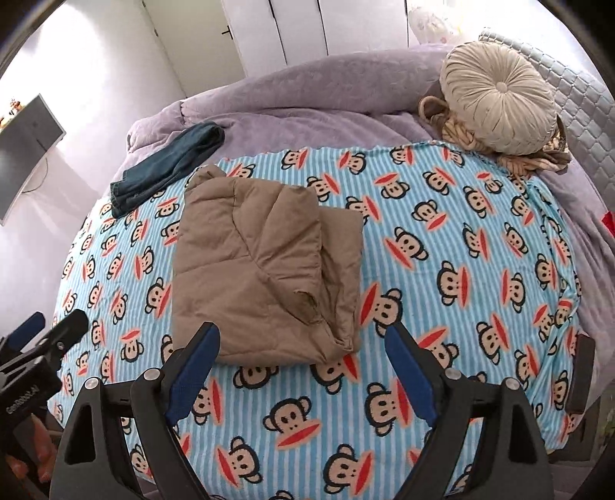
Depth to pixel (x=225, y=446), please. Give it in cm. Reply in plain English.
The depth of pixel (x=225, y=446) is 26.2 cm.
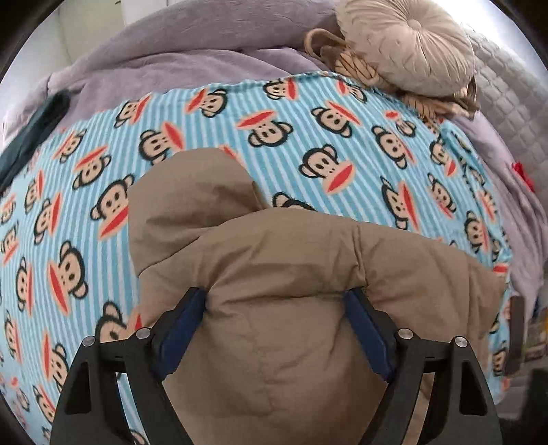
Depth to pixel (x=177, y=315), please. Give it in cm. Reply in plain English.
The depth of pixel (x=177, y=315) is 8.5 cm.
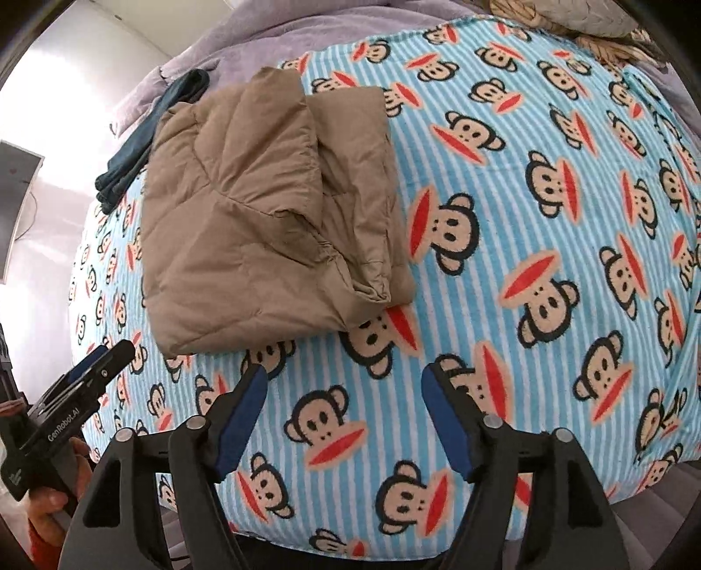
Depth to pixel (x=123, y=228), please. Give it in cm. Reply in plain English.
The depth of pixel (x=123, y=228) is 42.6 cm.
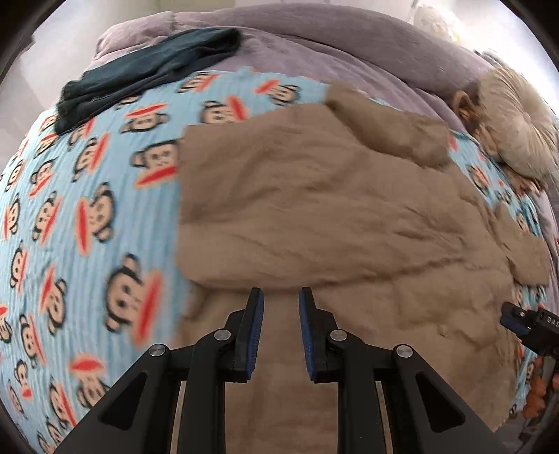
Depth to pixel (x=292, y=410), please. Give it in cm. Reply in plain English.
The depth of pixel (x=292, y=410) is 13.2 cm.
